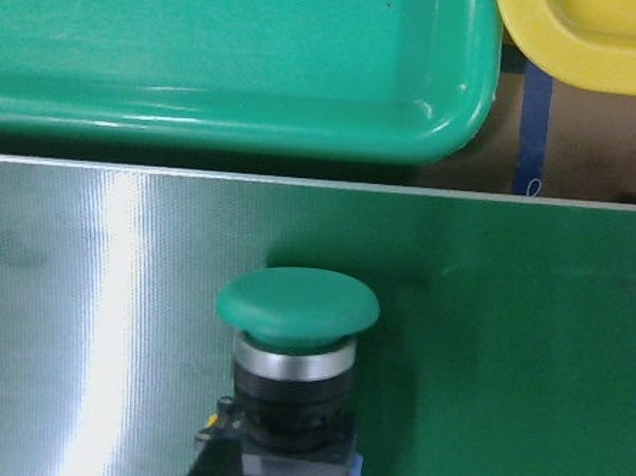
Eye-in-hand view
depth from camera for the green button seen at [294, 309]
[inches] Estimated at 6in.
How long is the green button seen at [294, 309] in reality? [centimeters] 4cm.
